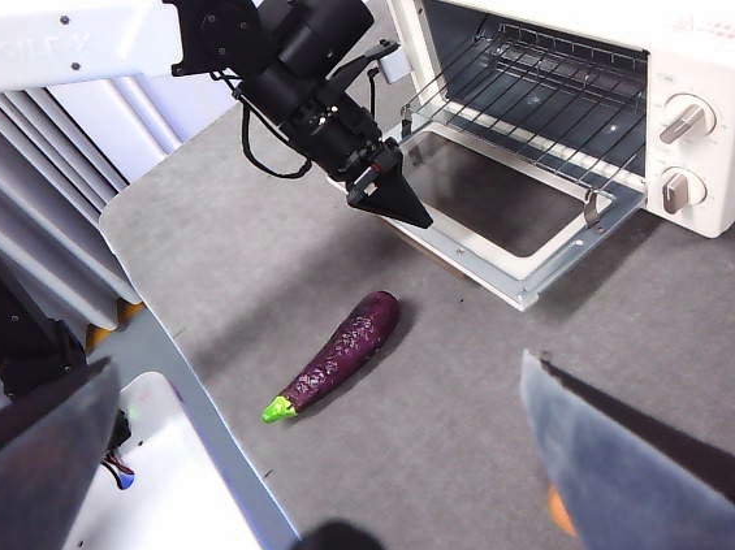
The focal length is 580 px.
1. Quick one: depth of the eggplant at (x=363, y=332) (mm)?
556
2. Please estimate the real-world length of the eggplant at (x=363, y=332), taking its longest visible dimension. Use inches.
5.9
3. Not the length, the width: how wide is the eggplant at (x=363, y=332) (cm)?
3.7
